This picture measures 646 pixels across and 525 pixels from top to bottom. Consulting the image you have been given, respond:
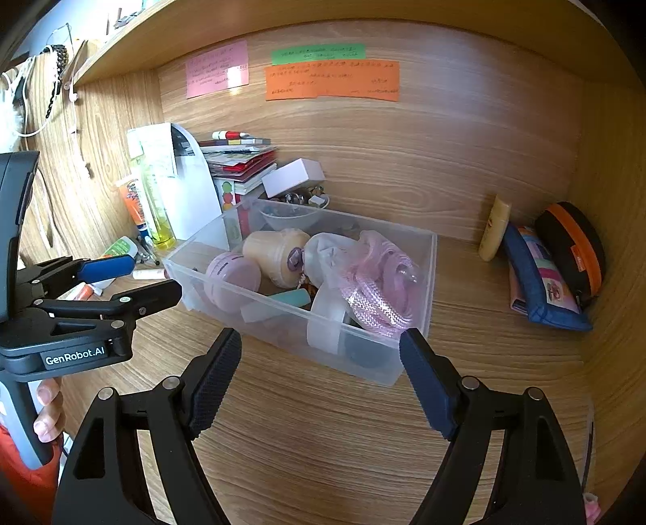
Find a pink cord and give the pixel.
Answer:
(375, 291)

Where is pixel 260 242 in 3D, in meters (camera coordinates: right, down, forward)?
(-0.065, -0.028, 0.272)

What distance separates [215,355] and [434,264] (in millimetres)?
198

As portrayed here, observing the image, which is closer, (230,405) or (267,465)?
(267,465)

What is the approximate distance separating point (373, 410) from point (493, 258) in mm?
312

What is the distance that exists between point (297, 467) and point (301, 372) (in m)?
0.089

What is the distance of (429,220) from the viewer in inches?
14.70

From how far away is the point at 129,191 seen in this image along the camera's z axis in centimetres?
34.7

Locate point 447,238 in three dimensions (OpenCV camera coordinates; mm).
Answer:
(217, -50, 379)

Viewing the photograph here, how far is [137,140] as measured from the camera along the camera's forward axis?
267 mm

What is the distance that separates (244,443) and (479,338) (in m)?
0.254

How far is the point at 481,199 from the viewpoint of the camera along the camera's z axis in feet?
1.049

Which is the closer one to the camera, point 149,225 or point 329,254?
point 329,254

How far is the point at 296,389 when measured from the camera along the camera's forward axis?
20.0 centimetres

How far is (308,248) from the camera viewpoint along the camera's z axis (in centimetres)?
25.3

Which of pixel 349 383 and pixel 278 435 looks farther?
pixel 349 383

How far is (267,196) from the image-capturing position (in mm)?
364

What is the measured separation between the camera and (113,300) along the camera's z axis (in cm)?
10.0
